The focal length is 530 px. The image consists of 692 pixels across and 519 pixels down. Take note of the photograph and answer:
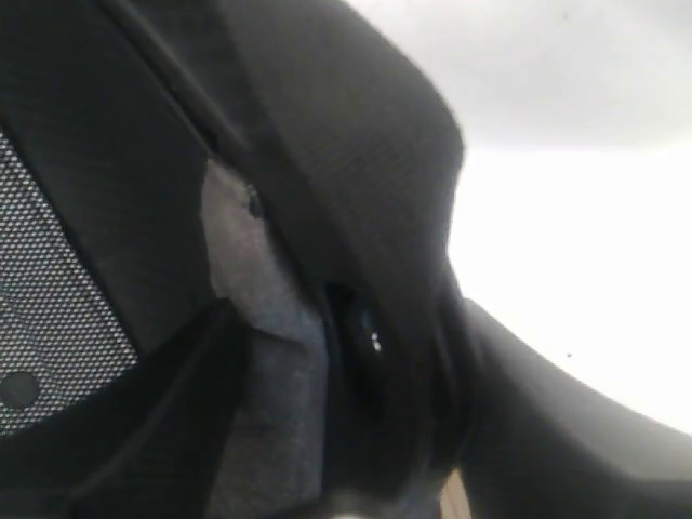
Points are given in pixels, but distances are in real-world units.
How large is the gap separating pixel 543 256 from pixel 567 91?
0.242ft

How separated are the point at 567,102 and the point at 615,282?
0.082 meters

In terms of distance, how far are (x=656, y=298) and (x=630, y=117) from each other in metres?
0.082

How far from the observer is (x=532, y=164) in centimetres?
23.2

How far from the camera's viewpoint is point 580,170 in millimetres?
235

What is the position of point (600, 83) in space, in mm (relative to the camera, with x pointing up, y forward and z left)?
(67, 238, -114)

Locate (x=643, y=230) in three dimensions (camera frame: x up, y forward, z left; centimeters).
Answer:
(0.2, 23.9, -13.3)

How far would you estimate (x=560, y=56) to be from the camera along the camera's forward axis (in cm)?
23.6

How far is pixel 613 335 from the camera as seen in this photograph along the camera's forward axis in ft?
0.767

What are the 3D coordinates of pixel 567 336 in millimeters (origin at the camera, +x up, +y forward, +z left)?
(-44, 230, -96)

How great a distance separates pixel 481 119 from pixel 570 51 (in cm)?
5.1

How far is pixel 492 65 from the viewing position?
23.1 centimetres

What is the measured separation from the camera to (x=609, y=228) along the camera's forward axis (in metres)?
0.236

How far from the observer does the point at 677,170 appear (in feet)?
0.799

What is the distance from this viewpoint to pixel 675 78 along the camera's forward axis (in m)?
0.245

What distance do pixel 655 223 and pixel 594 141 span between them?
46 mm

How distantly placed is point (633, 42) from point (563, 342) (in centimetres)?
13.7

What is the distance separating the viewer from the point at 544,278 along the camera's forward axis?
0.756 ft
